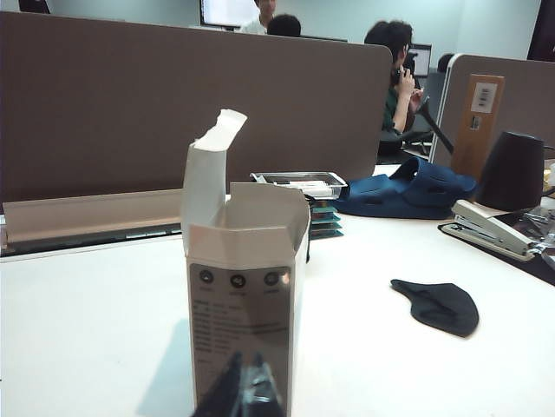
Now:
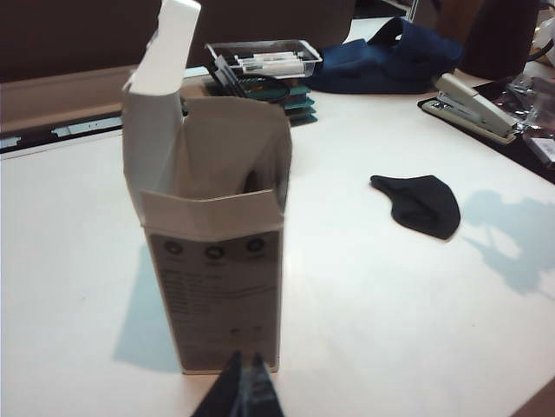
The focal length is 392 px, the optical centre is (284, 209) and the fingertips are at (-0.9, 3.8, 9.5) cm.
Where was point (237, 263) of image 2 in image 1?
[255, 294]
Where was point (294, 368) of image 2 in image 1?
out of view
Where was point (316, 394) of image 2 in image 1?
out of view
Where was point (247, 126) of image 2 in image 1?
[276, 207]
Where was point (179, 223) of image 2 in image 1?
[213, 251]
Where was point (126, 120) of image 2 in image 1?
[188, 168]
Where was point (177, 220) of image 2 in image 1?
[212, 248]
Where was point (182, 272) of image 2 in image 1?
[210, 302]
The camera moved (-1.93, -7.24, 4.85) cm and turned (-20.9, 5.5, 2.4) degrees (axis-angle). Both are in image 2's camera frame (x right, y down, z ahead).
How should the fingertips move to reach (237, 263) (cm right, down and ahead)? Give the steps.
In image 1: (255, 294)
Lens distortion: small
Without the rotation = (255, 294) rotated by (20.9, -5.5, -2.4) degrees = (218, 151)
Shift in y = 151 - 263 = -112 px
Pixels from centre = 151 - 209 = -58 px
Depth = (focal length · move down - pixels from centre · move ahead) / shift = (392 · (-7.24) - (-58) · 4.85) / (-112) = (-2838.08 - (-281.3)) / (-112) = -2556.78 / (-112) = 22.8 cm
Right of the camera = (x - centre x) · depth / focal length = (237 - 284) · 22.8 / 392 = -2.7 cm
Down from the camera = (y - centre y) · depth / focal length = (263 - 209) · 22.8 / 392 = 3.1 cm
From the fingertips = (right, down, depth) - fingertips = (-2.7, 3.1, 22.8) - (-0.9, 3.8, 9.5) = (-1.8, -0.7, 13.3) cm
Between the fingers? no
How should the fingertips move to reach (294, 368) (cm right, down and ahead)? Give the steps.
In image 1: out of view, so can't triangulate
Estimated depth ≈ 33.2 cm
Right of the camera = (x - centre x) · depth / focal length = (294 - 284) · 33.2 / 392 = 0.8 cm
Down from the camera = (y - centre y) · depth / focal length = (368 - 209) · 33.2 / 392 = 13.5 cm
From the fingertips = (right, down, depth) - fingertips = (0.8, 13.5, 33.2) - (-0.9, 3.8, 9.5) = (1.7, 9.7, 23.7) cm
Between the fingers? no
